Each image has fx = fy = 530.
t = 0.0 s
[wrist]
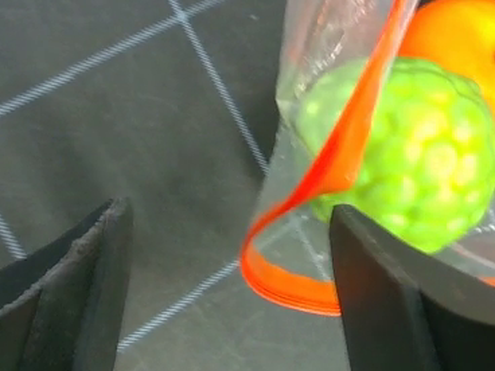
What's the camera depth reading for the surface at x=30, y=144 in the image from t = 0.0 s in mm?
210 millimetres
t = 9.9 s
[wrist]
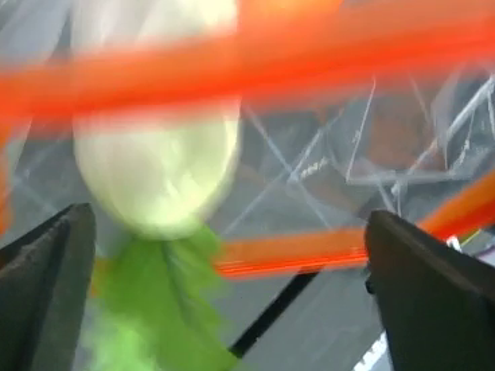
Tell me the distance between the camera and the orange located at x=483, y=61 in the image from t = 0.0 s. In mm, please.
217 millimetres
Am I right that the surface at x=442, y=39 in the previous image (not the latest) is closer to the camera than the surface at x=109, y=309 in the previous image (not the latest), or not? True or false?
false
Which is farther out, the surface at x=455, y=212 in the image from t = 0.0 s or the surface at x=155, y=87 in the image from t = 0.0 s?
the surface at x=155, y=87 in the image from t = 0.0 s
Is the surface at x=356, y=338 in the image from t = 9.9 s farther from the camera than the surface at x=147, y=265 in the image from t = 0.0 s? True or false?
true
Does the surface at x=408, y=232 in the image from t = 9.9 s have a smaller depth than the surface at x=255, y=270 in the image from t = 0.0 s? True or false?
true
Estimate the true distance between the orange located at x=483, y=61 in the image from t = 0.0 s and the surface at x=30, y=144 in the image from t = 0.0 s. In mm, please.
189 millimetres
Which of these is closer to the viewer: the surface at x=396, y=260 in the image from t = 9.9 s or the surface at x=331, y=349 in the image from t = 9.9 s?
the surface at x=396, y=260 in the image from t = 9.9 s
